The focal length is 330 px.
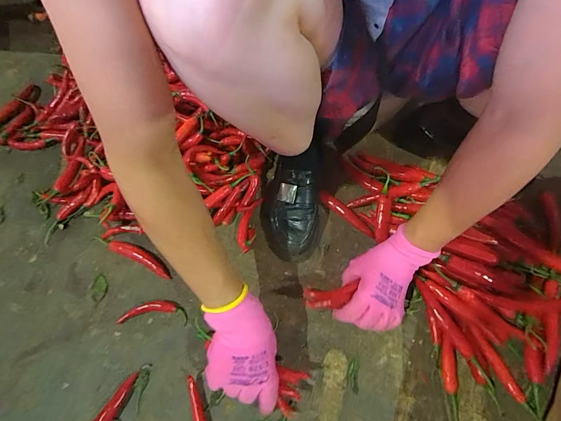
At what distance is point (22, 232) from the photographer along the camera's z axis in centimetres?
60.8

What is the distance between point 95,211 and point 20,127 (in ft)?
0.928

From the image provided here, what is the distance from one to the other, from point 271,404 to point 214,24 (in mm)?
438

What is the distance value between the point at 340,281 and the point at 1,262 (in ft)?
1.948

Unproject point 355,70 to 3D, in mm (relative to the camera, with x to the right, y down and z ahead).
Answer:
(87, -162, 383)

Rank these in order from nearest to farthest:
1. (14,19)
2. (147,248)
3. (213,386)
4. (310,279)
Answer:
(213,386) → (310,279) → (147,248) → (14,19)

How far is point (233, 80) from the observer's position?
0.868 ft

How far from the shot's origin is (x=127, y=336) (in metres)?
0.516

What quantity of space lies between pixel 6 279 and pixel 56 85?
1.327ft

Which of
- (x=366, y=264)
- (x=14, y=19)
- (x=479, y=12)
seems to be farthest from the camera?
(x=14, y=19)

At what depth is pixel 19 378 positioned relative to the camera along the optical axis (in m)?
0.500

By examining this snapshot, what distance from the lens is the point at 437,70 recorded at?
420 mm

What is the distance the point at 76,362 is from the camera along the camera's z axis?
505 millimetres

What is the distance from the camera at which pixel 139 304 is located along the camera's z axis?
0.537 m

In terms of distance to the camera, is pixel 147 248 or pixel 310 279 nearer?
pixel 310 279

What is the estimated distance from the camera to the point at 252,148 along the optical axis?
0.615 meters

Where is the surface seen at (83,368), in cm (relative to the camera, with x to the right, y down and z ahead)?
(-29.9, 23.9, 50.2)

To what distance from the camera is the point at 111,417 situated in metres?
0.467

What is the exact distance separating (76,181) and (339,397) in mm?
586

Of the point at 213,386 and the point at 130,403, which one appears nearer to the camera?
the point at 213,386

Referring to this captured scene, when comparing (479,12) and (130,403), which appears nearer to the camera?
(479,12)

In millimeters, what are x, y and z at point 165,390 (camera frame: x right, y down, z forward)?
(-169, 264, 487)

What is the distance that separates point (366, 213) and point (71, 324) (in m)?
0.524
